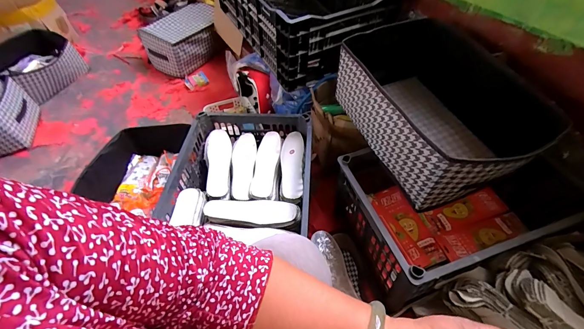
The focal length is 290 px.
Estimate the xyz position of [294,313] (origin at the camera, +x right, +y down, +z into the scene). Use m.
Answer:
(0.002, 0.143, 0.283)

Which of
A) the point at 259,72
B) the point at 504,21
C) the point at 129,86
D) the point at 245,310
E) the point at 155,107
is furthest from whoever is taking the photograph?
the point at 129,86

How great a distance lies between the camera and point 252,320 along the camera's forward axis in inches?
11.12

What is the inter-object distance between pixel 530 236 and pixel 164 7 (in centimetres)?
234.7

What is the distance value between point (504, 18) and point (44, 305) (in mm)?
949

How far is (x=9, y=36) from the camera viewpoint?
175.0cm

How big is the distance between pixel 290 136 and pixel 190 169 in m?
0.310

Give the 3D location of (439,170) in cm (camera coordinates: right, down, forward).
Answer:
(27.0, 1.0, 53.5)

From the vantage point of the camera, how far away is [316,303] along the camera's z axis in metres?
0.290

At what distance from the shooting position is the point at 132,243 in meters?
0.238

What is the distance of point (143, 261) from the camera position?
0.791 feet

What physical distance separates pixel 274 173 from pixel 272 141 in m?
0.112

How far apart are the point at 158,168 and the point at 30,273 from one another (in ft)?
3.105

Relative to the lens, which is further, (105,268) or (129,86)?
(129,86)

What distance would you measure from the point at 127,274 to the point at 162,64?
1.647m

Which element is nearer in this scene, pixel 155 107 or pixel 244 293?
pixel 244 293

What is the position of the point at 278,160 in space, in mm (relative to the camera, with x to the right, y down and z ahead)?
(-40, -12, 842)

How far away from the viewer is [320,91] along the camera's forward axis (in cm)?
96.0

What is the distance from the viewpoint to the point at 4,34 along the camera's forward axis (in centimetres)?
176.5

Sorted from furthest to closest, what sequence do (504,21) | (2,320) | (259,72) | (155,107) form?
1. (155,107)
2. (259,72)
3. (504,21)
4. (2,320)

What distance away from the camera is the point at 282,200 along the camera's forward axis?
761 mm

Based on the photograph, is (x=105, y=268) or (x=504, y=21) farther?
(x=504, y=21)

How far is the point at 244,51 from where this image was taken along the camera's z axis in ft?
4.688
